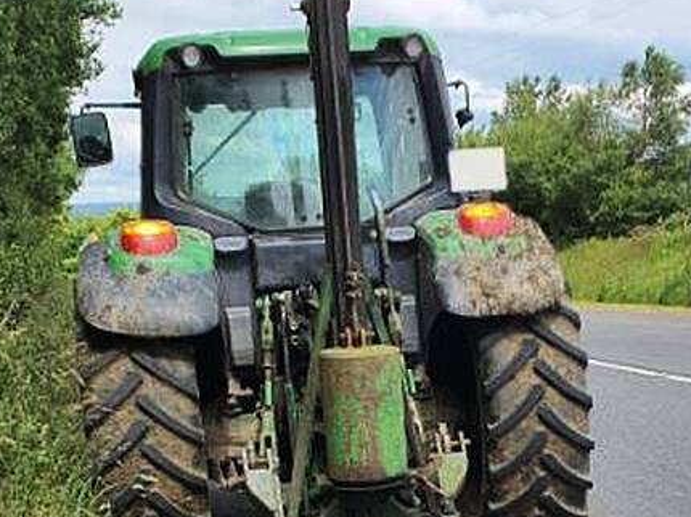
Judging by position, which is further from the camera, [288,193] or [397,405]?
[288,193]

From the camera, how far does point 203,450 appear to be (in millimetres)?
5961

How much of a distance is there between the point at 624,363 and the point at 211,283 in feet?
37.3

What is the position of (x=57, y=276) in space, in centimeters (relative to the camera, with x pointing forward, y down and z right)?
(1523, 21, -308)

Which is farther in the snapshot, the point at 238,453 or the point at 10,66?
the point at 10,66

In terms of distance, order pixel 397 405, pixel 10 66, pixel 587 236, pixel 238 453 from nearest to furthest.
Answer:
pixel 397 405 < pixel 238 453 < pixel 10 66 < pixel 587 236

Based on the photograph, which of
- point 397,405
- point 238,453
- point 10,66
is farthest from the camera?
point 10,66

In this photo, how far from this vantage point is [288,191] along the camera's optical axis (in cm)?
689

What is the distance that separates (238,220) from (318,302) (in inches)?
42.8

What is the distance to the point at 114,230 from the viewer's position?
621 cm

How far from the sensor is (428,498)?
5.81 m

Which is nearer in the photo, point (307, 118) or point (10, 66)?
point (307, 118)

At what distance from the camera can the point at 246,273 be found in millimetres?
6654

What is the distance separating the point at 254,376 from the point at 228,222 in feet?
2.60

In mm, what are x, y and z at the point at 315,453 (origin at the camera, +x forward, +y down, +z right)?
(5691, 798, -122)

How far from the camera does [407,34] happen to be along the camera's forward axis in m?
7.02

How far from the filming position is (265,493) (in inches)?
225

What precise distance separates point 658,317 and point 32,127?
1583 cm

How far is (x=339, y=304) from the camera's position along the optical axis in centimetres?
553

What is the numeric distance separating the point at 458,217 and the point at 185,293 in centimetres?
126

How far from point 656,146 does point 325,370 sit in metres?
53.7

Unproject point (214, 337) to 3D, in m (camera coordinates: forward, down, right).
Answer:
(6.44, 0.37, -0.60)

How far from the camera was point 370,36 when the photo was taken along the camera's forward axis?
7.03 meters
